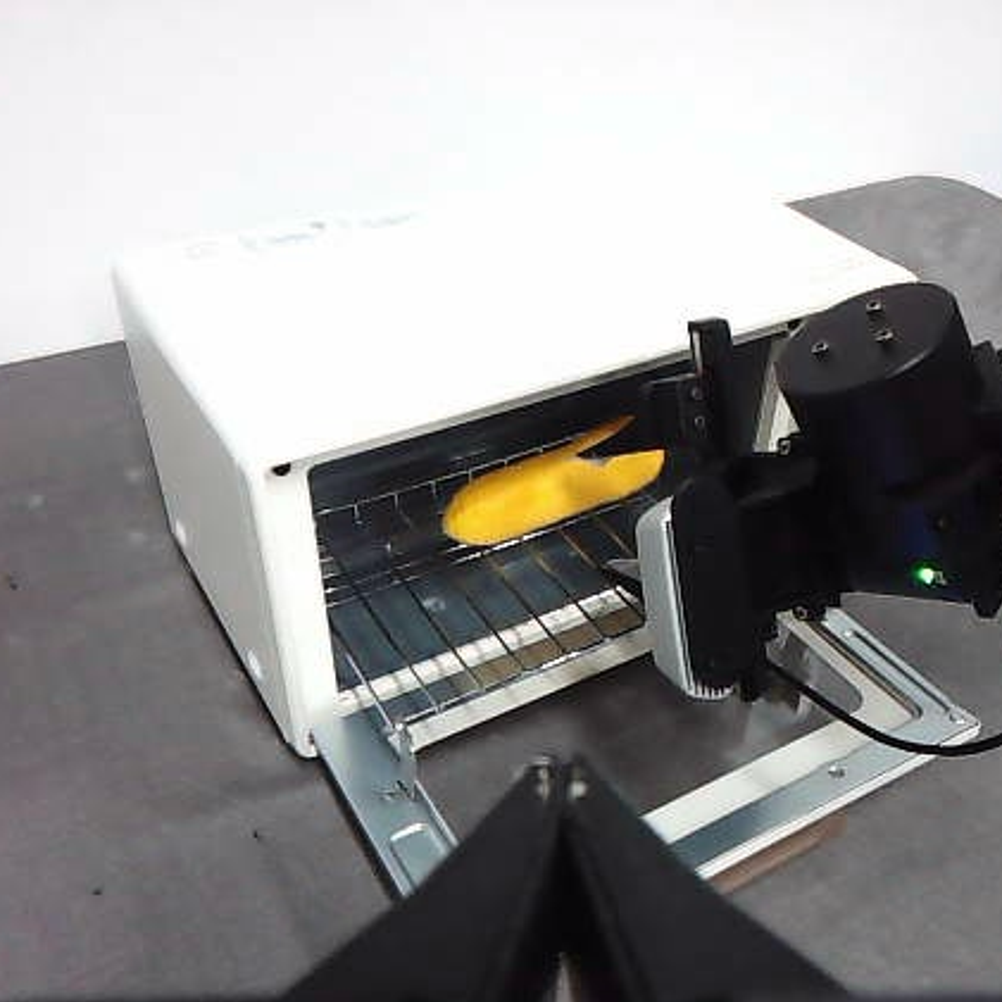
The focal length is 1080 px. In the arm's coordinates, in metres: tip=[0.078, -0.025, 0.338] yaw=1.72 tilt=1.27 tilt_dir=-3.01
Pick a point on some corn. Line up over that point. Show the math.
Corn: pixel (543, 491)
Where the gripper would land: below the picture
Error right in the picture ≈ -0.002 m
Error up in the picture ≈ 0.352 m
Picture right, in the arm's axes = (cos(yaw), sin(yaw)) = (cos(1.72), sin(1.72)) = (-0.149, 0.989)
Picture up, in the arm's axes = (-sin(yaw), cos(yaw)) = (-0.989, -0.149)
Move = error right × picture right + error up × picture up = -0.002 × (-0.149, 0.989) + 0.352 × (-0.989, -0.149) = (-0.348, -0.054) m
New position = tip + move = (0.078, -0.025) + (-0.348, -0.054) = (-0.270, -0.079) m
Distance to move = √((-0.348)² + (-0.054)²) = 0.352 m
Lined up before moving (within 0.02 m)? 0.352 ≥ 0.02, so no
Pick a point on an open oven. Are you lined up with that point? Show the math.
Open oven: pixel (232, 405)
Where the gripper would land: below the picture
Error right in the picture ≈ -0.128 m
Error up in the picture ≈ 0.305 m
Picture right, in the arm's axes = (cos(yaw), sin(yaw)) = (cos(1.72), sin(1.72)) = (-0.149, 0.989)
Picture up, in the arm's axes = (-sin(yaw), cos(yaw)) = (-0.989, -0.149)
Move = error right × picture right + error up × picture up = -0.128 × (-0.149, 0.989) + 0.305 × (-0.989, -0.149) = (-0.283, -0.172) m
New position = tip + move = (0.078, -0.025) + (-0.283, -0.172) = (-0.205, -0.197) m
Distance to move = √((-0.283)² + (-0.172)²) = 0.331 m
Lined up (within 0.02 m)? 0.331 ≥ 0.02, so no
